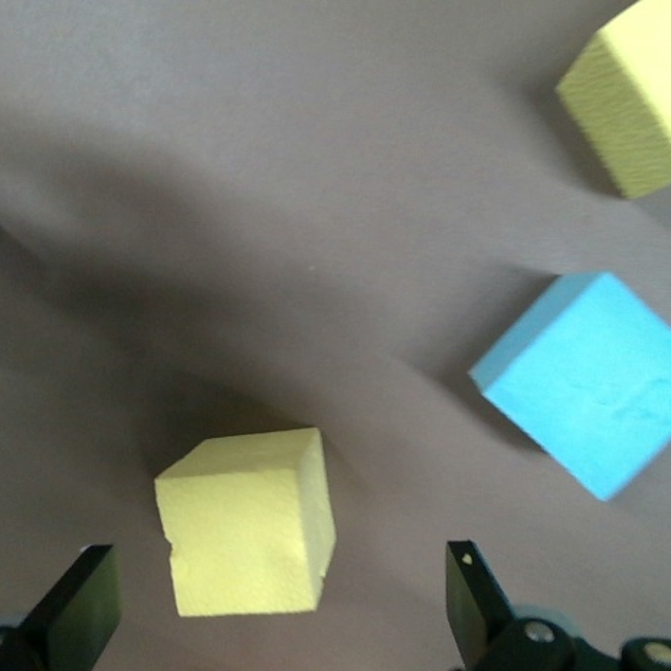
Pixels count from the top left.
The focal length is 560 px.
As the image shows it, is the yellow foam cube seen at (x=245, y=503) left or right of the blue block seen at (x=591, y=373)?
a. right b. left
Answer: b.
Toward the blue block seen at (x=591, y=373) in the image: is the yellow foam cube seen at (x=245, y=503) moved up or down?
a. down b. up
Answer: b.
